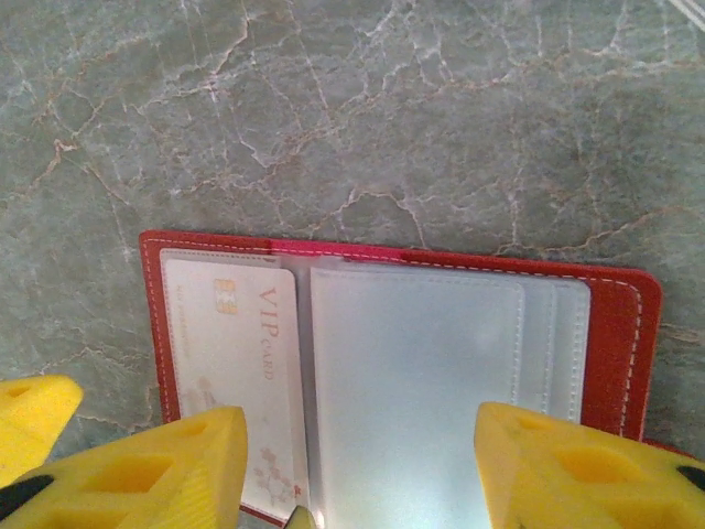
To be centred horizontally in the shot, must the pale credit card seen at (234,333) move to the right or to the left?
right
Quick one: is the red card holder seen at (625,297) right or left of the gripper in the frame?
right
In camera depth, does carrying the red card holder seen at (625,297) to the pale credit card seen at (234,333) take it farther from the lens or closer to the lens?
farther
